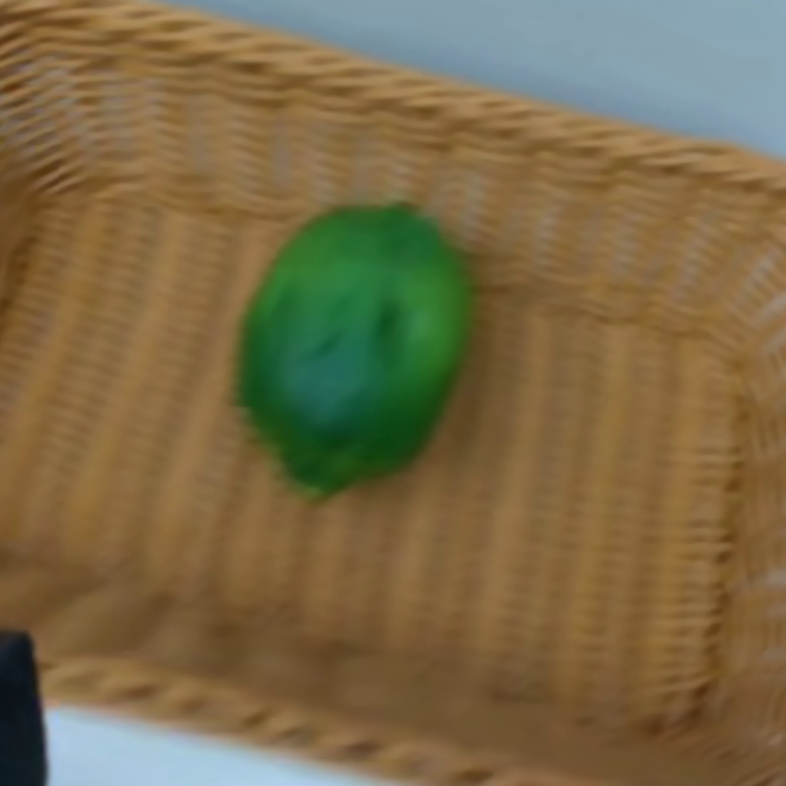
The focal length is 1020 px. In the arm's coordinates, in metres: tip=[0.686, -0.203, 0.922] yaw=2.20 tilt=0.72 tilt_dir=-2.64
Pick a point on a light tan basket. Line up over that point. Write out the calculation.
Light tan basket: pixel (641, 170)
Spot straight below the gripper: (345, 718)
Error right in the picture ~ 0.085 m
Error up in the picture ~ 0.152 m
Picture right, in the arm's axes = (cos(yaw), sin(yaw)) = (cos(2.20), sin(2.20)) = (-0.589, 0.808)
Picture up, in the arm's axes = (-sin(yaw), cos(yaw)) = (-0.808, -0.589)
Move = error right * picture right + error up * picture up = 0.085 * (-0.589, 0.808) + 0.152 * (-0.808, -0.589) = (-0.173, -0.021) m
Goal = tip + move = (0.686, -0.203) + (-0.173, -0.021) = (0.513, -0.224) m
Distance to move = sqrt((-0.173)**2 + (-0.021)**2) = 0.174 m
Lined up already (within 0.02 m)? 0.174 >= 0.02, so no
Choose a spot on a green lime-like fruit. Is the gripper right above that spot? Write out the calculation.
Green lime-like fruit: pixel (349, 346)
Spot straight below the gripper: (345, 718)
Error right in the picture ~ -0.001 m
Error up in the picture ~ 0.091 m
Picture right, in the arm's axes = (cos(yaw), sin(yaw)) = (cos(2.20), sin(2.20)) = (-0.589, 0.808)
Picture up, in the arm's axes = (-sin(yaw), cos(yaw)) = (-0.808, -0.589)
Move = error right * picture right + error up * picture up = -0.001 * (-0.589, 0.808) + 0.091 * (-0.808, -0.589) = (-0.073, -0.054) m
Goal = tip + move = (0.686, -0.203) + (-0.073, -0.054) = (0.613, -0.257) m
Distance to move = sqrt((-0.073)**2 + (-0.054)**2) = 0.091 m
Lined up (within 0.02 m)? 0.091 >= 0.02, so no
